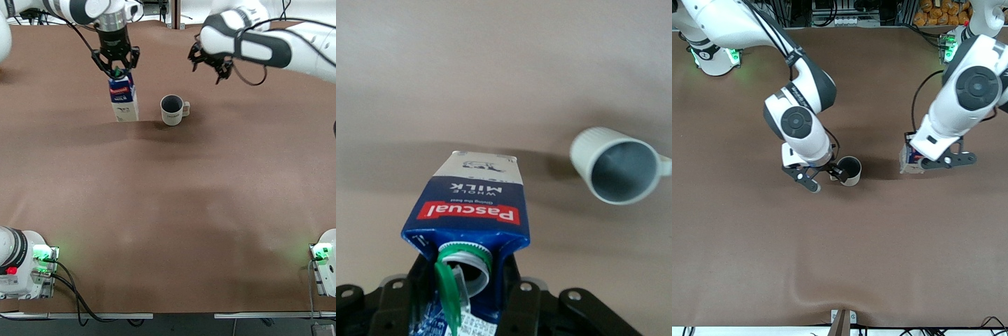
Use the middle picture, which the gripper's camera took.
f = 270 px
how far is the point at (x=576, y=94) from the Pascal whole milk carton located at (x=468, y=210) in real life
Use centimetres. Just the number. 29.2
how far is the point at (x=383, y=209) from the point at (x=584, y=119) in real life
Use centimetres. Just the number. 35.2
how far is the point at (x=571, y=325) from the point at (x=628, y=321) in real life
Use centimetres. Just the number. 50.8
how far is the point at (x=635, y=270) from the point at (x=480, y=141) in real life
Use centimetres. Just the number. 34.6
